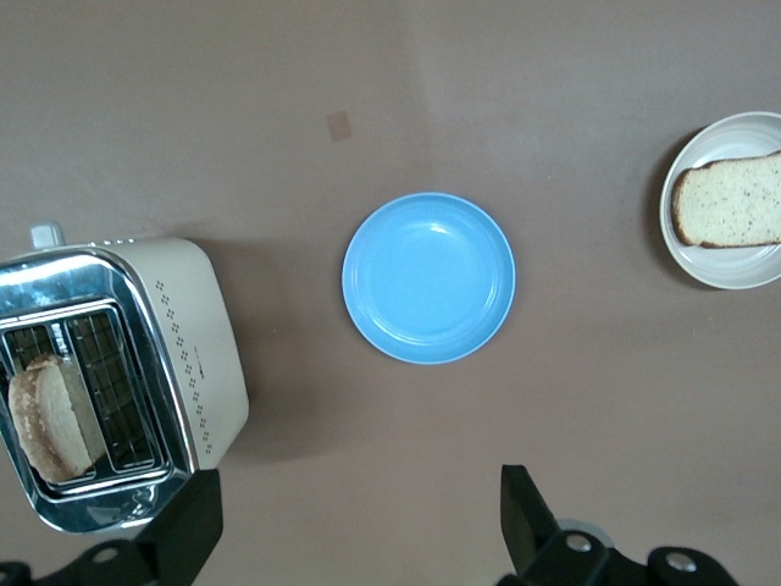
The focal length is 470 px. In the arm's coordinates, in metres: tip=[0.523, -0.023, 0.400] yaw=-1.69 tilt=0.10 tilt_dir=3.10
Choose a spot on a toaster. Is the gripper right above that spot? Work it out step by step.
Toaster: pixel (131, 310)
Going straight down, the gripper lands at: (383, 288)
Gap right in the image ≈ -0.202 m
Gap up in the image ≈ 0.016 m, ignoring height (the point only appears below the landing spot because of the viewpoint)
Image right, in the arm's axes = (cos(yaw), sin(yaw)) = (cos(-1.69), sin(-1.69)) = (-0.119, -0.993)
Image up, in the arm's axes = (-sin(yaw), cos(yaw)) = (0.993, -0.119)
Move = gap right × image right + gap up × image up = -0.202 × (-0.119, -0.993) + 0.016 × (0.993, -0.119) = (0.040, 0.199) m
Target = tip + move = (0.523, -0.023) + (0.040, 0.199) = (0.563, 0.176) m
Length of the move = √(0.040² + 0.199²) = 0.203 m
Lined up (within 0.02 m)? 0.203 ≥ 0.02, so no
